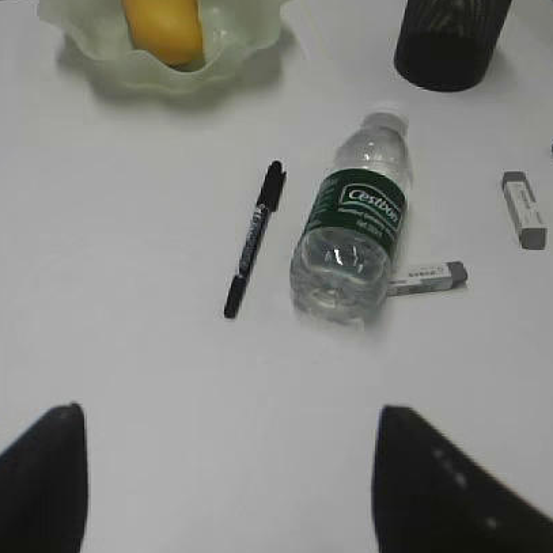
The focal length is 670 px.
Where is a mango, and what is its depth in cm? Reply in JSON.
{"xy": [161, 3], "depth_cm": 55.2}
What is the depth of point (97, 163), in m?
0.510
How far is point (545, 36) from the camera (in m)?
0.610
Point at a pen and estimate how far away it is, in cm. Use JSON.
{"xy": [272, 189], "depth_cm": 47.9}
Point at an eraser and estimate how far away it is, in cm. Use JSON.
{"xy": [519, 196], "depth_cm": 47.0}
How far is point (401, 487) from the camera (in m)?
0.102
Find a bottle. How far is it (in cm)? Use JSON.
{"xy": [344, 252], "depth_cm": 38.7}
